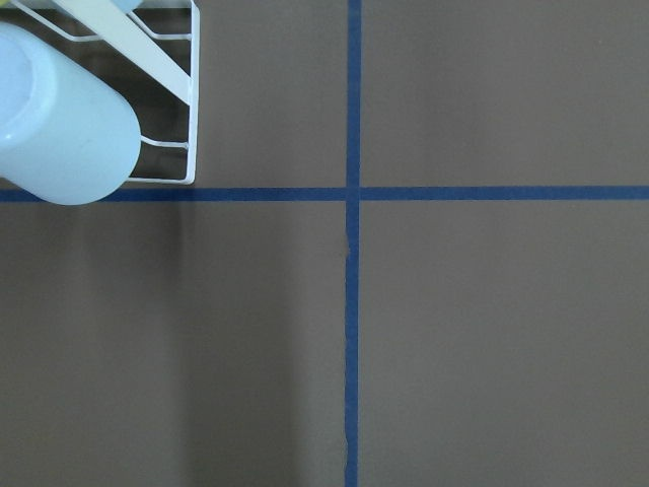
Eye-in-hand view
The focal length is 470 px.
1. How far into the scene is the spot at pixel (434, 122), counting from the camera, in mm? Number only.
336
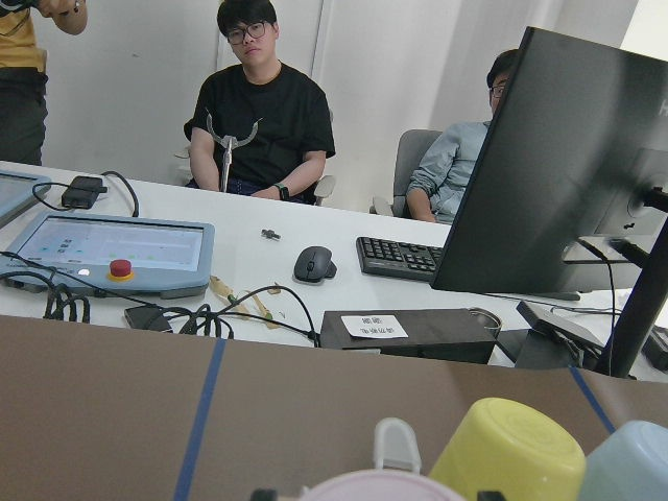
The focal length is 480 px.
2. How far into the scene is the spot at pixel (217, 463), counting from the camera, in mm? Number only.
370
